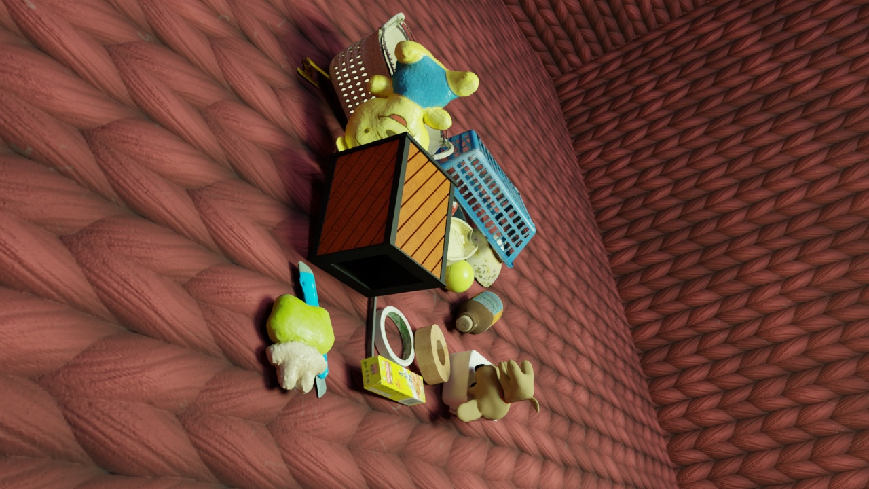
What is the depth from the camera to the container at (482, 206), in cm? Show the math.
Edge pixels: (448, 139), (525, 245)
Real size parallel to the image plane ≈ 28.2 cm
Size in pixels = √((525 - 448)² + (245 - 139)²) = 131 px
Focal length ≈ 620 px
Depth = focal length · real size / size in pixels = 620 · 28.2 / 131 = 133.5 cm
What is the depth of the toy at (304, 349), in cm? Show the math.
Edge pixels: (289, 294), (289, 390)
Real size parallel to the image plane ≈ 11.2 cm
Size in pixels = 390 - 294 = 96 px
Depth = focal length · real size / size in pixels = 620 · 11.2 / 96 = 72.3 cm
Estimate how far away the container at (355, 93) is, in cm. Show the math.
Edge pixels: (389, 18), (442, 159)
Real size parallel to the image plane ≈ 26.6 cm
Size in pixels = √((442 - 389)² + (159 - 18)²) = 151 px
Depth = focal length · real size / size in pixels = 620 · 26.6 / 151 = 109.2 cm
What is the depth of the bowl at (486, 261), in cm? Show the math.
Edge pixels: (472, 232), (499, 275)
Real size parallel to the image plane ≈ 11.5 cm
Size in pixels = √((499 - 472)² + (275 - 232)²) = 51 px
Depth = focal length · real size / size in pixels = 620 · 11.5 / 51 = 139.8 cm
